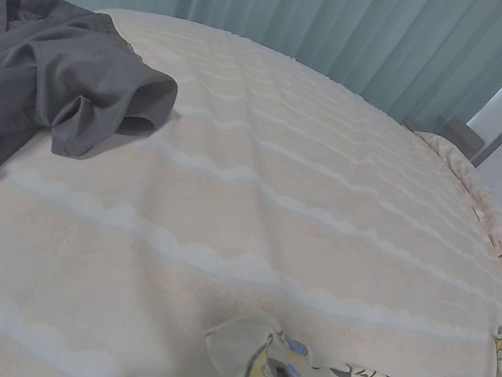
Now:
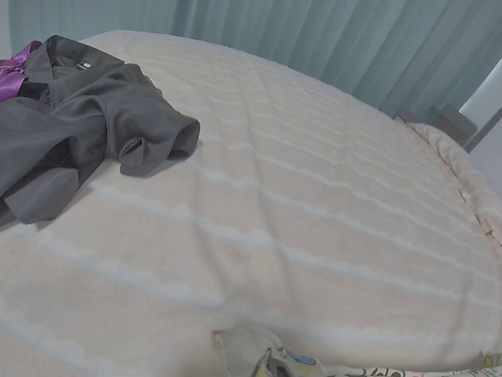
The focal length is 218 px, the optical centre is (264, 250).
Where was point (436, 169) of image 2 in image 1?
[449, 183]
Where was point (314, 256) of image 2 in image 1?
[339, 299]
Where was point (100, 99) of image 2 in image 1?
[37, 44]
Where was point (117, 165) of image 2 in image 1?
[49, 140]
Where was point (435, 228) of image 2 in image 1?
[460, 250]
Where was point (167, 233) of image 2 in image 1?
[91, 253]
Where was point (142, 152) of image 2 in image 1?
[80, 118]
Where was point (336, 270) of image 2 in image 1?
[369, 321]
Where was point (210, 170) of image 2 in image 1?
[183, 152]
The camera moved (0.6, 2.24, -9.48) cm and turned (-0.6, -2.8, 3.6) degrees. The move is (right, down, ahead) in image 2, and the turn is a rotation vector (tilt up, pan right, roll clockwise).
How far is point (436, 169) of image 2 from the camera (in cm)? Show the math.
In image 1: (449, 183)
Lens distortion: too large to triangulate
Depth by eye: about 64.6 cm
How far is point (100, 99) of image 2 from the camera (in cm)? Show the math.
In image 1: (37, 44)
Lens distortion: too large to triangulate
Depth by eye: about 17.3 cm
